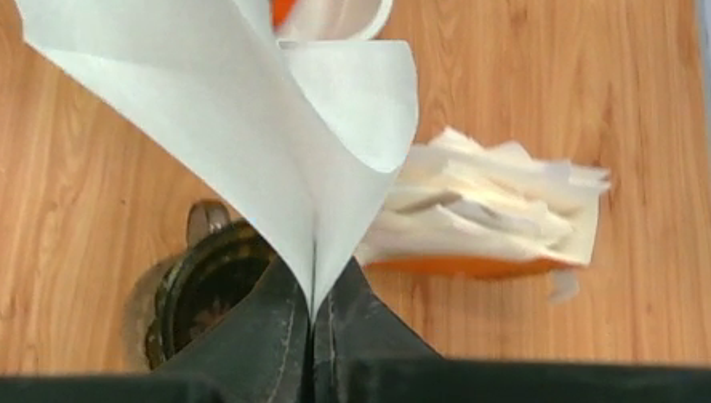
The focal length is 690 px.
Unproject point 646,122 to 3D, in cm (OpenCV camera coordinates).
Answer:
(29.3, -8.1, 71.1)

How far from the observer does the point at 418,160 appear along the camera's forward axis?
45.5cm

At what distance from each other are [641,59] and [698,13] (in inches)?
4.74

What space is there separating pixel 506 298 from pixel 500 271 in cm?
7.3

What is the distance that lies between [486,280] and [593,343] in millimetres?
124

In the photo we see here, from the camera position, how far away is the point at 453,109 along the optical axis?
61.1 cm

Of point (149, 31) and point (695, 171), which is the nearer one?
point (149, 31)

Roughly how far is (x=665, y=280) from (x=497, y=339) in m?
0.21

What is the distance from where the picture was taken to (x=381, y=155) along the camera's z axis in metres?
0.10

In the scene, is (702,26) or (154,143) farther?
(702,26)

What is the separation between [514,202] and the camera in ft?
1.54

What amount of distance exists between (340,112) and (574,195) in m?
0.41

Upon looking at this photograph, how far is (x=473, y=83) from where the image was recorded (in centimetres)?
62.5

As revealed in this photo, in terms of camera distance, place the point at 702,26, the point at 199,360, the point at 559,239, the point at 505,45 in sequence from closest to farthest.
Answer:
1. the point at 199,360
2. the point at 559,239
3. the point at 505,45
4. the point at 702,26

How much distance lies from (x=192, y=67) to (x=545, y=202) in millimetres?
418

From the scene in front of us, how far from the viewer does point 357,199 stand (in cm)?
9.4

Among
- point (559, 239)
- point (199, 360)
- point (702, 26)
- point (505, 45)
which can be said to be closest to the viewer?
point (199, 360)

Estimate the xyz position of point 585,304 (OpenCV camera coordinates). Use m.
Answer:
(0.205, 0.092, 0.633)

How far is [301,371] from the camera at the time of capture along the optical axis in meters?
0.08

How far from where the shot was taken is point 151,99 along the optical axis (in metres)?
0.09

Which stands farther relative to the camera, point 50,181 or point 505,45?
point 505,45

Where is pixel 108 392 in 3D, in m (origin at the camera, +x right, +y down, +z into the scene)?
(-0.012, 0.009, 0.033)

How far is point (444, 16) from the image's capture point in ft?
2.06
